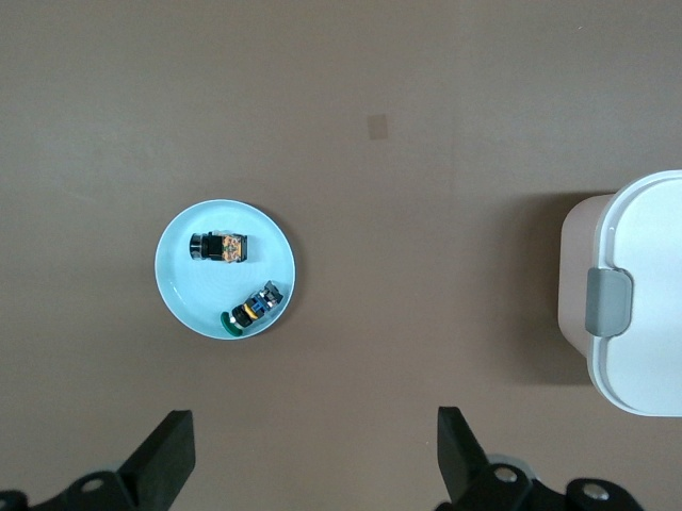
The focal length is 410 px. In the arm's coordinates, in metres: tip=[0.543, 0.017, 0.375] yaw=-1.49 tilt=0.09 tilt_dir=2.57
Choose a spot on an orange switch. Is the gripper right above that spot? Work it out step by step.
Orange switch: at (221, 248)
Spot straight below the gripper: (353, 260)
Error right in the picture ≈ -0.166 m
Error up in the picture ≈ 0.021 m
Picture right, in the arm's axes = (cos(yaw), sin(yaw)) = (cos(-1.49), sin(-1.49)) = (0.081, -0.997)
Picture up, in the arm's axes = (-sin(yaw), cos(yaw)) = (0.997, 0.081)
Move = error right · picture right + error up · picture up = -0.166 · (0.081, -0.997) + 0.021 · (0.997, 0.081) = (0.007, 0.167) m
Target = tip + move = (0.543, 0.017) + (0.007, 0.167) = (0.550, 0.184) m
Distance to move = √(0.007² + 0.167²) = 0.167 m
Lined up (within 0.02 m)? 0.167 ≥ 0.02, so no
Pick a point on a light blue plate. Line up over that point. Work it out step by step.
Light blue plate: at (179, 291)
Spot straight below the gripper: (353, 260)
Error right in the picture ≈ -0.236 m
Error up in the picture ≈ -0.039 m
Picture right, in the arm's axes = (cos(yaw), sin(yaw)) = (cos(-1.49), sin(-1.49)) = (0.081, -0.997)
Picture up, in the arm's axes = (-sin(yaw), cos(yaw)) = (0.997, 0.081)
Move = error right · picture right + error up · picture up = -0.236 · (0.081, -0.997) + (-0.039) · (0.997, 0.081) = (-0.058, 0.232) m
Target = tip + move = (0.543, 0.017) + (-0.058, 0.232) = (0.485, 0.249) m
Distance to move = √((-0.058)² + 0.232²) = 0.239 m
Already lined up (within 0.02 m)? 0.239 ≥ 0.02, so no
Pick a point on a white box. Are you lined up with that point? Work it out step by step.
White box: at (645, 267)
Spot straight below the gripper: (353, 260)
Error right in the picture ≈ 0.273 m
Error up in the picture ≈ 0.015 m
Picture right, in the arm's axes = (cos(yaw), sin(yaw)) = (cos(-1.49), sin(-1.49)) = (0.081, -0.997)
Picture up, in the arm's axes = (-sin(yaw), cos(yaw)) = (0.997, 0.081)
Move = error right · picture right + error up · picture up = 0.273 · (0.081, -0.997) + 0.015 · (0.997, 0.081) = (0.037, -0.271) m
Target = tip + move = (0.543, 0.017) + (0.037, -0.271) = (0.580, -0.254) m
Distance to move = √(0.037² + (-0.271)²) = 0.274 m
Lined up (within 0.02 m)? 0.274 ≥ 0.02, so no
